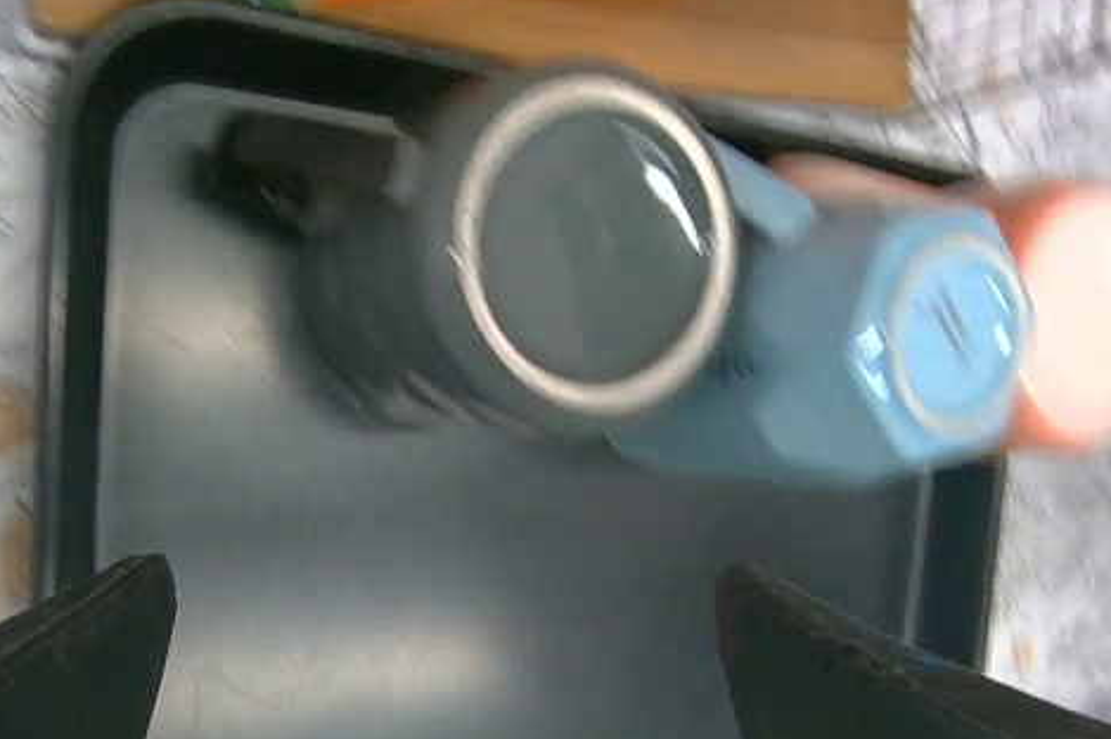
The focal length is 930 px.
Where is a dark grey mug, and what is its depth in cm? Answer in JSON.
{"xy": [524, 252], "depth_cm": 19.9}
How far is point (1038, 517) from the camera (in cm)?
40.3
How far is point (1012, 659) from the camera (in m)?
0.406
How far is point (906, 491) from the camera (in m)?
0.368
